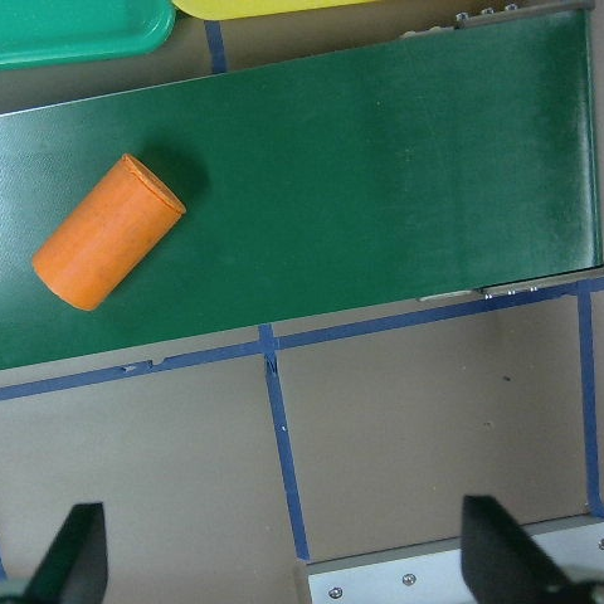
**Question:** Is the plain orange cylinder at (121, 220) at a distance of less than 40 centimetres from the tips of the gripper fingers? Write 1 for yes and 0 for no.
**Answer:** 1

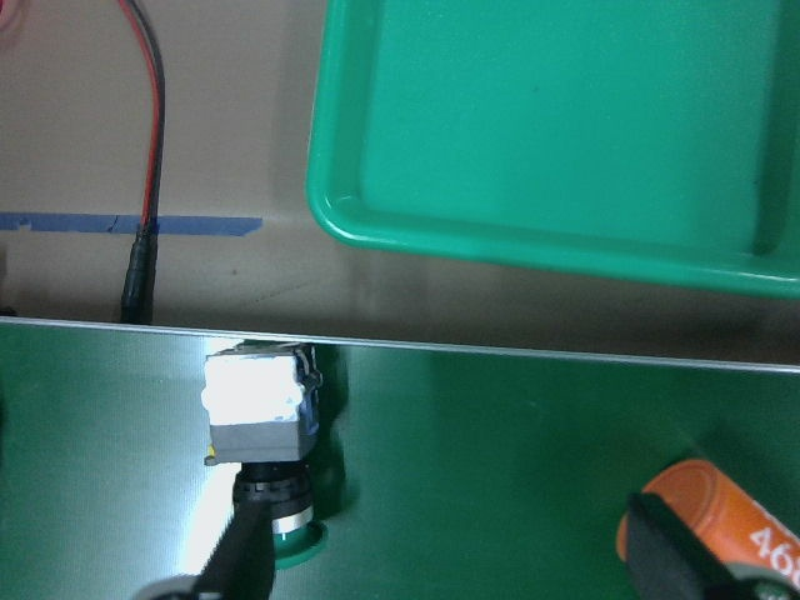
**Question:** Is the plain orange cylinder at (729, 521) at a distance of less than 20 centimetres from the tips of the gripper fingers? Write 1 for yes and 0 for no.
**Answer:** 1

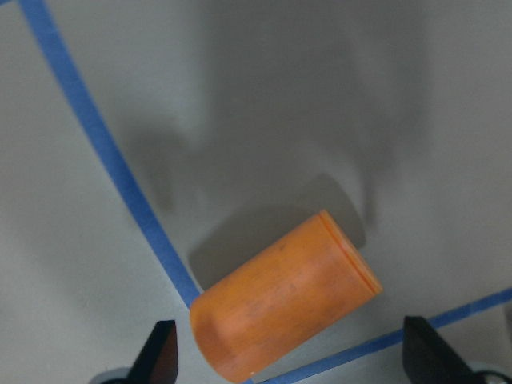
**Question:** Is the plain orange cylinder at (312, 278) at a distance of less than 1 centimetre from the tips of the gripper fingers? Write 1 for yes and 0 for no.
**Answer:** 0

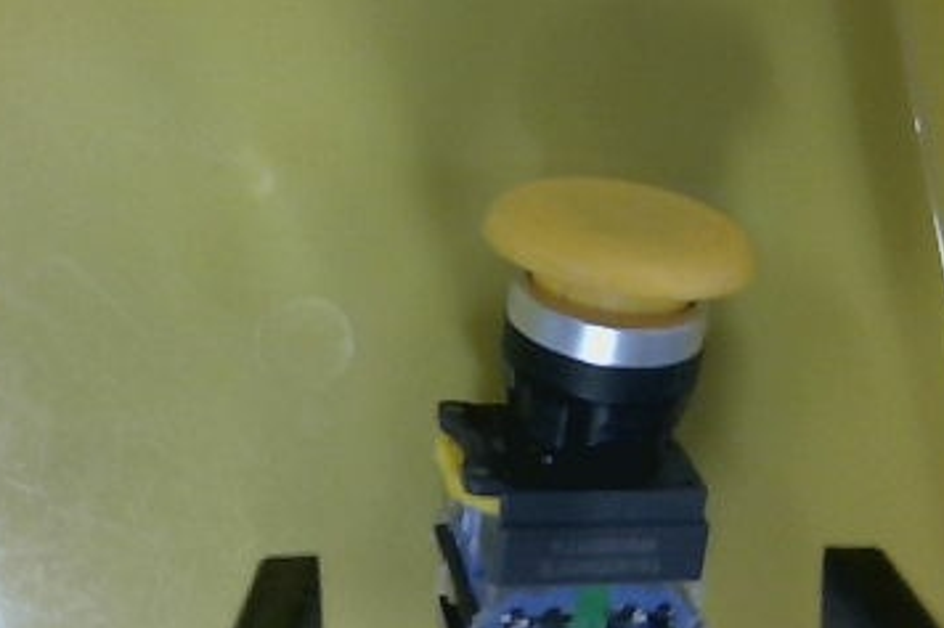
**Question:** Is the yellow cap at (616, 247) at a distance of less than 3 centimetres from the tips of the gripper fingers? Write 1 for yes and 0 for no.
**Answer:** 0

